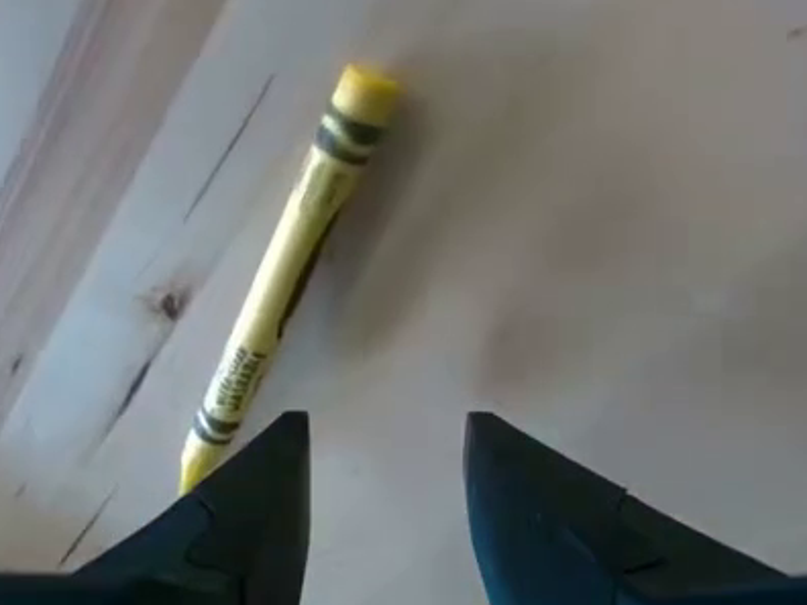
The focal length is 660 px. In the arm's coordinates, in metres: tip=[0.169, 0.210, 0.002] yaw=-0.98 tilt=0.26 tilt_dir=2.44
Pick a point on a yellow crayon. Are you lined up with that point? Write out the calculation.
Yellow crayon: pixel (363, 98)
Spot straight below the gripper: (406, 410)
Error right in the picture ≈ -0.007 m
Error up in the picture ≈ 0.054 m
Picture right, in the arm's axes = (cos(yaw), sin(yaw)) = (cos(-0.98), sin(-0.98)) = (0.557, -0.830)
Picture up, in the arm's axes = (-sin(yaw), cos(yaw)) = (0.830, 0.557)
Move = error right × picture right + error up × picture up = -0.007 × (0.557, -0.830) + 0.054 × (0.830, 0.557) = (0.041, 0.036) m
New position = tip + move = (0.169, 0.210) + (0.041, 0.036) = (0.210, 0.246) m
Length of the move = √(0.041² + 0.036²) = 0.055 m
Lined up (within 0.02 m)? 0.055 ≥ 0.02, so no
